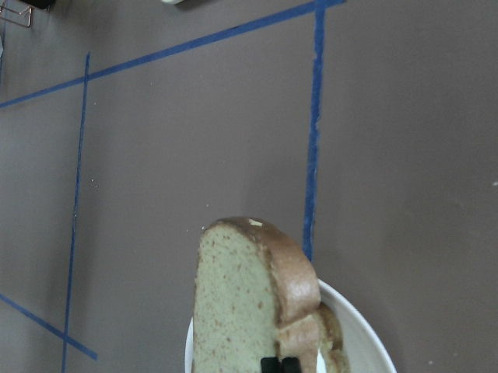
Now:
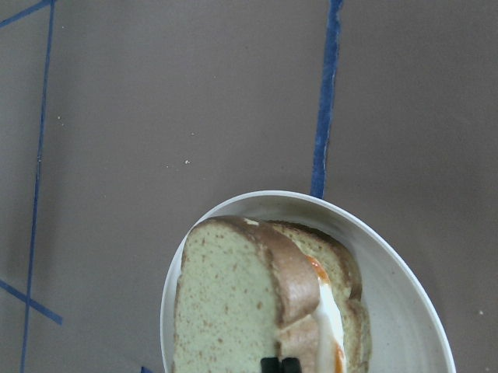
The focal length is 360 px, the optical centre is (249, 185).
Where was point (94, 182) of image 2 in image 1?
[125, 238]
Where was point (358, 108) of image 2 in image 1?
[336, 198]
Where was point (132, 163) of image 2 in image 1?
[158, 225]
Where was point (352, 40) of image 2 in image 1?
[330, 144]
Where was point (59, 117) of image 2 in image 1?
[93, 180]
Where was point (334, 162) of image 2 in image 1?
[320, 238]
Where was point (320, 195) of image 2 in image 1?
hidden
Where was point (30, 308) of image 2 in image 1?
[68, 344]
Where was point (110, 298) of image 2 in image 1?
[140, 339]
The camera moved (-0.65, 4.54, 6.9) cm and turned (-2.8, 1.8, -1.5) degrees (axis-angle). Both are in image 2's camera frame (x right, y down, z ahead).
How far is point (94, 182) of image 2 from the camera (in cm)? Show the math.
Same point in image 1: (125, 238)
Lens distortion: small
Corrected for the turn = (125, 238) rotated by (2.8, -1.8, 1.5) degrees = (112, 217)
Parallax in y = 217 − 182 = 35 px
Pixels from centre = 217 − 185 = 32 px
Depth = (focal length × move down − pixels from centre × move ahead) ÷ parallax = (360 × 4.54 − 32 × 6.9) ÷ 35 = (1634.4 − 220.8) ÷ 35 = 1413.6 ÷ 35 = 40.4 cm
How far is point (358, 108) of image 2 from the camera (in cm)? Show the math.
Same point in image 1: (336, 198)
Lens distortion: small
Corrected for the turn = (336, 198) rotated by (2.8, -1.8, 1.5) degrees = (324, 182)
Parallax in y = 182 − 108 = 74 px
Pixels from centre = 182 − 185 = -3 px
Depth = (focal length × move down − pixels from centre × move ahead) ÷ parallax = (360 × 4.54 − (-3) × 6.9) ÷ 74 = (1634.4 − (-20.7)) ÷ 74 = 1655.1 ÷ 74 = 22.4 cm
